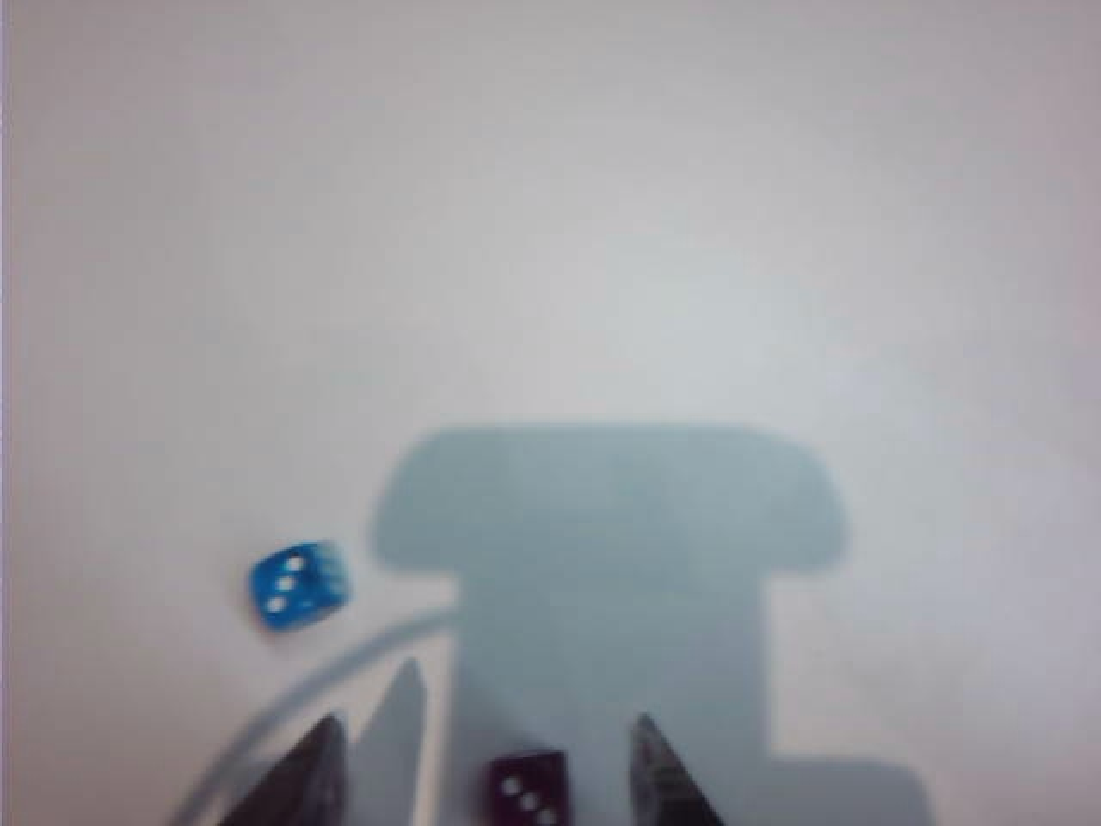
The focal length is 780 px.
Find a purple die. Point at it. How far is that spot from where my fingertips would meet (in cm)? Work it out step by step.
Where the fingertips would meet: at (487, 715), depth ≈ 9.6 cm
Purple die: at (528, 792), depth ≈ 11.9 cm
Forward = object depth - fingertip depth = 11.9 - 9.6 = 2.3 cm
Right of the fingertips ≈ 0.4 cm
Down from the fingertips ≈ 2.1 cm
Distance = sqrt(forward^2 + right^2 + down^2) = sqrt(2.3^2 + 0.4^2 + 2.1^2) = 3.1 cm
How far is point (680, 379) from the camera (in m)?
0.15
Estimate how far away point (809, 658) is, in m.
0.14
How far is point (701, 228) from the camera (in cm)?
16.2
